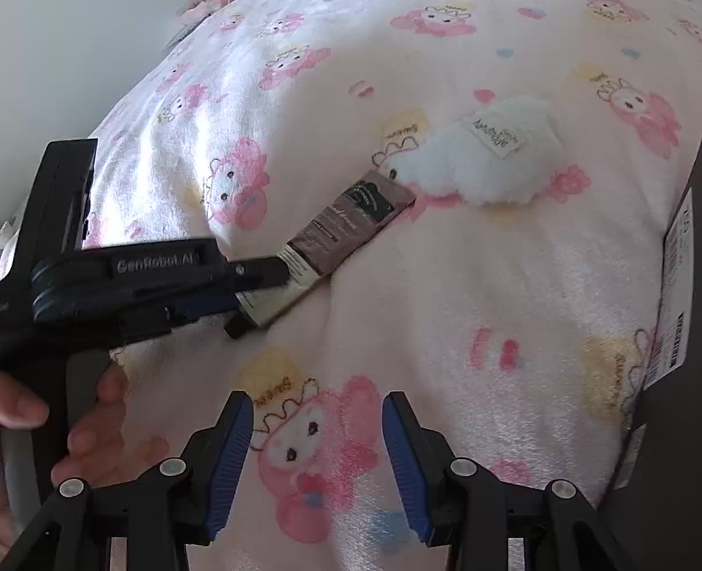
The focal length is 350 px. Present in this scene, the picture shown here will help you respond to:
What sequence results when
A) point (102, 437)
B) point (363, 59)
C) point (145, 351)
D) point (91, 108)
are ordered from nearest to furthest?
point (102, 437) → point (145, 351) → point (363, 59) → point (91, 108)

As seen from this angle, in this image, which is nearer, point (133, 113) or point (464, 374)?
point (464, 374)

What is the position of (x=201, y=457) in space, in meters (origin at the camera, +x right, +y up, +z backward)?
(-0.037, -0.043, -0.075)

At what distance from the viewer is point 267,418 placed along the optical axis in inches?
6.87

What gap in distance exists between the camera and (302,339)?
0.637 feet

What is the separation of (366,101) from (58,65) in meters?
2.004

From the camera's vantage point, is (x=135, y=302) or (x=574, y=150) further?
(x=574, y=150)

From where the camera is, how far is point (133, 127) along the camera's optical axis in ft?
1.321

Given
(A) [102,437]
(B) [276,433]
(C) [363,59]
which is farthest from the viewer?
(C) [363,59]

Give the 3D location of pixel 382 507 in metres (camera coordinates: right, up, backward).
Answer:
(0.016, -0.097, -0.134)

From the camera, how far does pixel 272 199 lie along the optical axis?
0.250m

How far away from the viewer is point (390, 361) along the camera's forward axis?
0.169m

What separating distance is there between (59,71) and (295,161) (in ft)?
6.514

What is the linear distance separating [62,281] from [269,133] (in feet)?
0.751

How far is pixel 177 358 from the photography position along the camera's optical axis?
20.9cm

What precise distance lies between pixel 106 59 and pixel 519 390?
2224mm

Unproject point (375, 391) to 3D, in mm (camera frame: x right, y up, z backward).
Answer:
(12, -51, -164)

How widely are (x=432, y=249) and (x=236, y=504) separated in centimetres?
16.9

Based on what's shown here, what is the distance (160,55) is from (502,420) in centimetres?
229.1

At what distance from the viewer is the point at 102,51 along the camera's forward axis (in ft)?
4.093

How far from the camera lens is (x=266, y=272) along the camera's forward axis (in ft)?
0.642

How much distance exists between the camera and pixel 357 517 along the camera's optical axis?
134 millimetres

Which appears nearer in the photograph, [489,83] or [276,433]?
[276,433]
